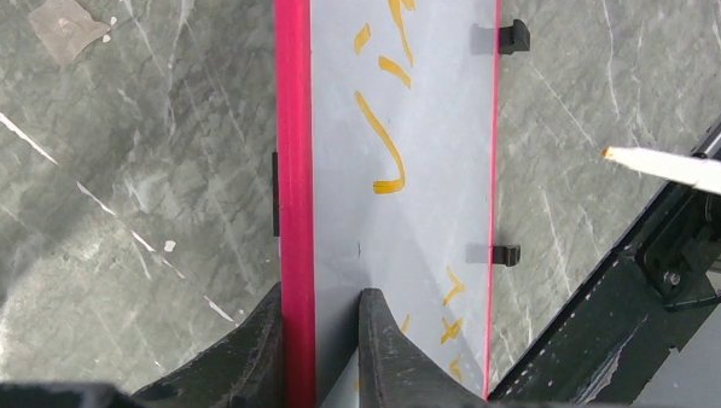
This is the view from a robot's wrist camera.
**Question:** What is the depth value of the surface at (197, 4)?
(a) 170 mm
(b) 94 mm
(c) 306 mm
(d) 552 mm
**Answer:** c

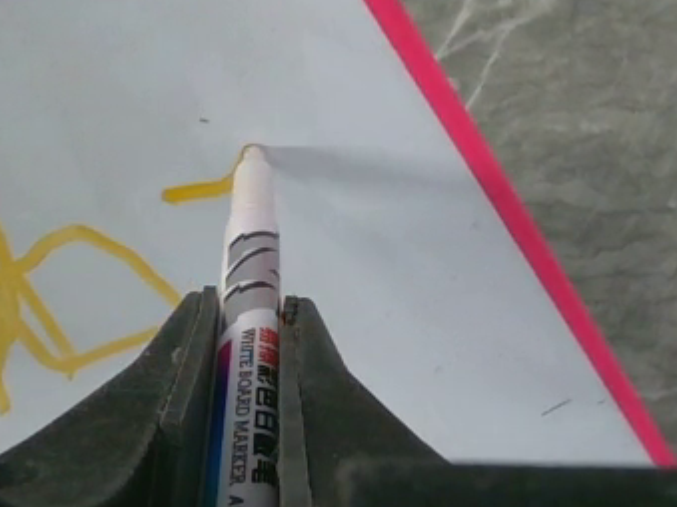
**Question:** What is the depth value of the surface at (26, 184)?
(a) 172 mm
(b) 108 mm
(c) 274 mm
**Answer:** a

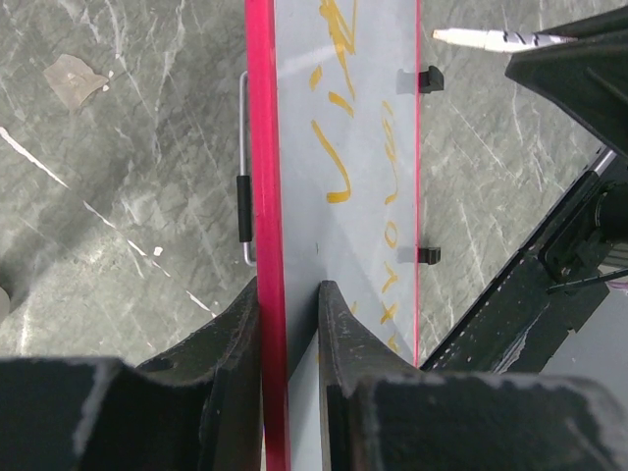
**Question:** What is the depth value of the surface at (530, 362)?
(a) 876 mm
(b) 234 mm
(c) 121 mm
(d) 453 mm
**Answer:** d

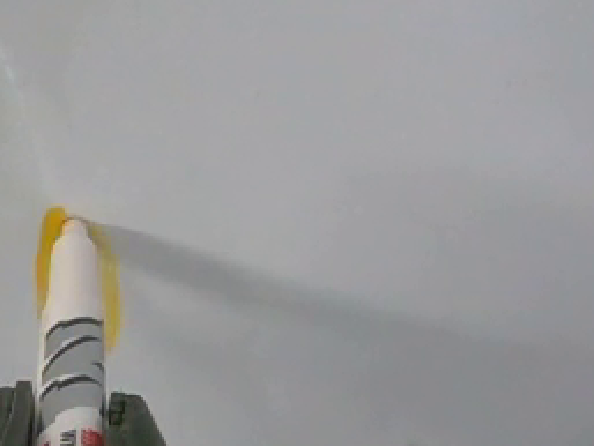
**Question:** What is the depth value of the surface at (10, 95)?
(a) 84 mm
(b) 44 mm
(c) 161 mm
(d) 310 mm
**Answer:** c

